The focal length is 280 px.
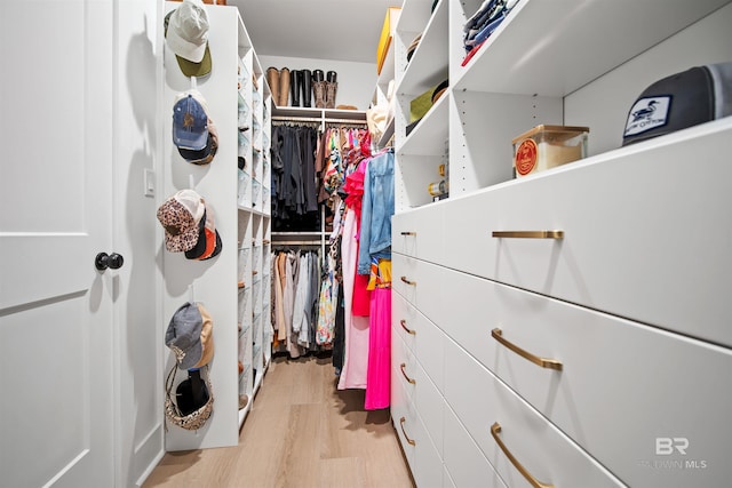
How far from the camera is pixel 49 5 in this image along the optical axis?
2.63 feet

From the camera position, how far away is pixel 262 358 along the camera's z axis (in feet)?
6.61

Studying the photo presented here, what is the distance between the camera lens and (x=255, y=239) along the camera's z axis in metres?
1.87

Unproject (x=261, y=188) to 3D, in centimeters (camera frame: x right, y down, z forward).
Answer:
(-73, -39, 196)

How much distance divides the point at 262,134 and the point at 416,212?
4.92 feet

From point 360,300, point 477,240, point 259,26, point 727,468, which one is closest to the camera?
point 727,468

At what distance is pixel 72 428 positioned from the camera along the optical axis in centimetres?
88

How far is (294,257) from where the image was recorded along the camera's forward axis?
241 centimetres

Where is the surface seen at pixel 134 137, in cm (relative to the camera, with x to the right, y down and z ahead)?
(-95, -44, 116)

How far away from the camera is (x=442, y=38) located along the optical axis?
1.06 metres

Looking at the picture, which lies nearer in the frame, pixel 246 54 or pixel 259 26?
pixel 246 54

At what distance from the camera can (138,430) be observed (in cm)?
119

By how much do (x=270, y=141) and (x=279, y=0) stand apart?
37.2 inches

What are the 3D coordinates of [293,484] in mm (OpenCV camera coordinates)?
(-306, 1011, 1185)

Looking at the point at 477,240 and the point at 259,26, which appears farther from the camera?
the point at 259,26

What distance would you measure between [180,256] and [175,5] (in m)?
1.18

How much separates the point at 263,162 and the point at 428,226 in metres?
1.60

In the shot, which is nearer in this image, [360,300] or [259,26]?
[360,300]

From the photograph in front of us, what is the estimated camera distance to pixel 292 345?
2396mm

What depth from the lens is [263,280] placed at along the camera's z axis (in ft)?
6.87

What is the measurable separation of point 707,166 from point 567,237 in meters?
0.16

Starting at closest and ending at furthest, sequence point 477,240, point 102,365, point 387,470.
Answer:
point 477,240 → point 102,365 → point 387,470

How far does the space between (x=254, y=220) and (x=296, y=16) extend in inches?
63.1
